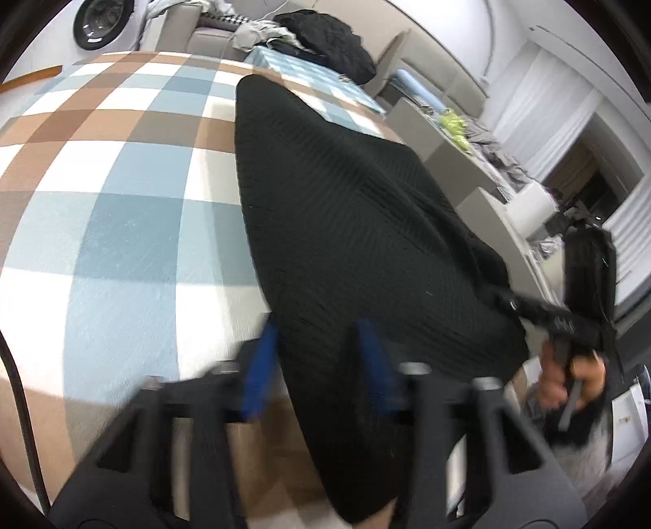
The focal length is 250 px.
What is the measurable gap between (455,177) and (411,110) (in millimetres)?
326

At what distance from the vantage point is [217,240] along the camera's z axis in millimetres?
153

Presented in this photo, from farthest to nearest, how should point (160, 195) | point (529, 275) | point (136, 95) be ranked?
1. point (529, 275)
2. point (136, 95)
3. point (160, 195)

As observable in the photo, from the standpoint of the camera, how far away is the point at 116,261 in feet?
0.36

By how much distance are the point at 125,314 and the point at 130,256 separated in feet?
0.12

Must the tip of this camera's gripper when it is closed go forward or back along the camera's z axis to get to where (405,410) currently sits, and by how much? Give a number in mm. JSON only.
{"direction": "back", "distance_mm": 70}

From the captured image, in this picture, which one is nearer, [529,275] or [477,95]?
[529,275]

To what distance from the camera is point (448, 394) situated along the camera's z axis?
0.200ft

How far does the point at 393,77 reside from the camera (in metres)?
2.39

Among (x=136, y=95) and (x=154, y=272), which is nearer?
(x=154, y=272)

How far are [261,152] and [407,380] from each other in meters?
0.18

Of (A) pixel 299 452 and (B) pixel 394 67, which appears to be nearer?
(A) pixel 299 452

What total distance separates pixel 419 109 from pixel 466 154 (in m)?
0.28

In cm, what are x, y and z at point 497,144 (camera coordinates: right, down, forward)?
(191.1, -119.5, 197.0)

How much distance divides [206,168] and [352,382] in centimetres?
18.8

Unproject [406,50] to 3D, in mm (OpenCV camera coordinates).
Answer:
(1040, -2443, 2084)

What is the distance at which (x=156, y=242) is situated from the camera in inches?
5.13

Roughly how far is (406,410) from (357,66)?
6.334 ft

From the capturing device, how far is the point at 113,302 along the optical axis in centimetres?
9.9

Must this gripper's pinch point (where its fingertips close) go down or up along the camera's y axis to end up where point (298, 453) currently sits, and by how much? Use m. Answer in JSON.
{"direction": "down", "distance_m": 0.067}

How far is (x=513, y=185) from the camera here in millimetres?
1846

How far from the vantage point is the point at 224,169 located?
19.3 centimetres

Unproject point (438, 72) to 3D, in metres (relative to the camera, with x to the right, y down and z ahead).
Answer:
(1.558, -2.391, 2.314)

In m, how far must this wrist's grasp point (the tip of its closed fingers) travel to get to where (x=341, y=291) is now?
0.03

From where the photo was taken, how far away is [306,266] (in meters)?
0.14

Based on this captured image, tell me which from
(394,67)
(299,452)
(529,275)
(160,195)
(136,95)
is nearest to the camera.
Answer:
(299,452)

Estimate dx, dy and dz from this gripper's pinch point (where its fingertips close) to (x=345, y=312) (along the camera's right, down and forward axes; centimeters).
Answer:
(1.5, -0.4, 0.7)
